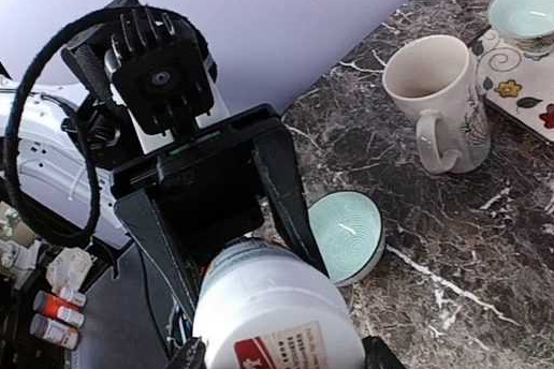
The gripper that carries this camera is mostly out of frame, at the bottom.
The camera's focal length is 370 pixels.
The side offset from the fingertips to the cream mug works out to sixteen centimetres right.
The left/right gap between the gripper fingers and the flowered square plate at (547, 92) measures thirty-one centimetres right.
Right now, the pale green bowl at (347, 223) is thirty-two centimetres from the gripper tips.
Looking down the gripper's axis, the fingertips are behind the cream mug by thirty-two centimetres.
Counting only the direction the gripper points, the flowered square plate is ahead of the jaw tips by thirty centimetres.
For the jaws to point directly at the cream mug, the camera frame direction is up.
